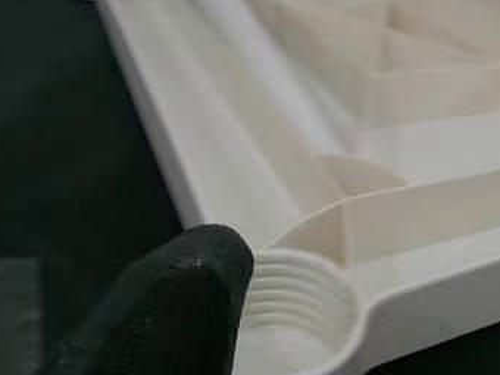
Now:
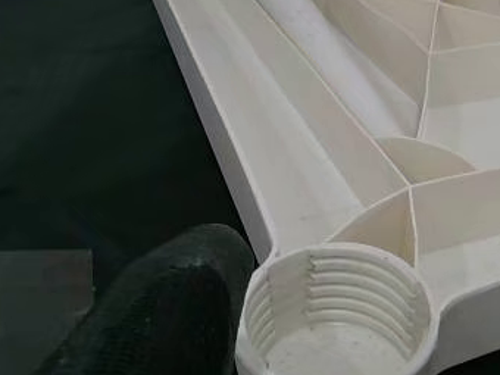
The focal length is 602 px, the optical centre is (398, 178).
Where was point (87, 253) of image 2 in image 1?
[34, 262]
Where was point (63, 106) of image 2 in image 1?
[11, 120]
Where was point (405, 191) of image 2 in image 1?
[340, 203]
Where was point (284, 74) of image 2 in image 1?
[232, 93]
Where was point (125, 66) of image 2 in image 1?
[74, 82]
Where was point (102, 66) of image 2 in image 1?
[50, 82]
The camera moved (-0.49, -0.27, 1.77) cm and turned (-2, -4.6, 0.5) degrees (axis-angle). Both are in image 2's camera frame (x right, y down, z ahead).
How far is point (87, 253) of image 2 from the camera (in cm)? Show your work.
Same point in image 1: (34, 262)
Lens distortion: small
With the camera's turn undone = (34, 262) rotated by (2, 4.6, -0.5) degrees = (99, 240)
Disparity in y = 240 - 253 = -13 px
Pixels from centre = 240 - 178 = 62 px
Depth = (focal length × move down - pixels from centre × move ahead) / disparity = (602 × (-0.27) - 62 × 1.77) / (-13) = (-162.54 - 109.74) / (-13) = -272.28 / (-13) = 20.9 cm
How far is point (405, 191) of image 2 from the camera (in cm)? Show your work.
Same point in image 1: (340, 203)
Lens distortion: small
With the camera's turn undone = (340, 203) rotated by (2, 4.6, -0.5) degrees = (389, 182)
Disparity in x = 389 - 405 = -16 px
Pixels from centre = 389 - 398 = -9 px
Depth = (focal length × move right - pixels from centre × move ahead) / disparity = (602 × (-0.49) - (-9) × 1.77) / (-16) = (-294.98 - (-15.93)) / (-16) = -279.05 / (-16) = 17.4 cm
